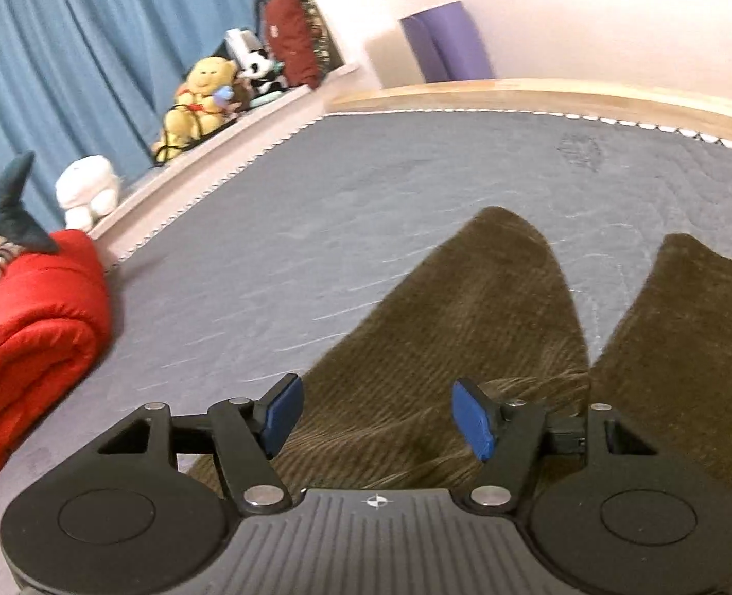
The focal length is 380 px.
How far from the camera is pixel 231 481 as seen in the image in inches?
2.43

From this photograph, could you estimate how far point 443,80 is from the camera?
0.981 metres

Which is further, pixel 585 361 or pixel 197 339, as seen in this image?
pixel 197 339

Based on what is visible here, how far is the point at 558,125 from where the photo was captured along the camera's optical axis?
0.512 m

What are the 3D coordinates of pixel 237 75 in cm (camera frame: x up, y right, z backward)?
(81.5, -48.5, -120.4)

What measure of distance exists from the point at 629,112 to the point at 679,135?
0.090m

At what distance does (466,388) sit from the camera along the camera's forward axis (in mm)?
118

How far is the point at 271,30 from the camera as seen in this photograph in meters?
1.111

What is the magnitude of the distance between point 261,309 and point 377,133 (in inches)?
21.52

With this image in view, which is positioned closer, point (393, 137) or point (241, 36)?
point (393, 137)

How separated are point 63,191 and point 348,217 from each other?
1054 millimetres

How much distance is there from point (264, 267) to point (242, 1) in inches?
67.10

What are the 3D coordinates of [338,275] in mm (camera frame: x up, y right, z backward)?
(27, -33, -463)

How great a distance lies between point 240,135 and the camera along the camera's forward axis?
112.3cm

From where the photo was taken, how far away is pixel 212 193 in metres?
1.092

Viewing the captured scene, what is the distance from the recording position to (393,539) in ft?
0.159

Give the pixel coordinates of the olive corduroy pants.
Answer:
(459, 308)

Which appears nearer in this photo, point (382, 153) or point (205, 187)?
point (382, 153)

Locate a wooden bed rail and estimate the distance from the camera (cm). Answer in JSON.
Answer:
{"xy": [561, 92], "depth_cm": 50.8}
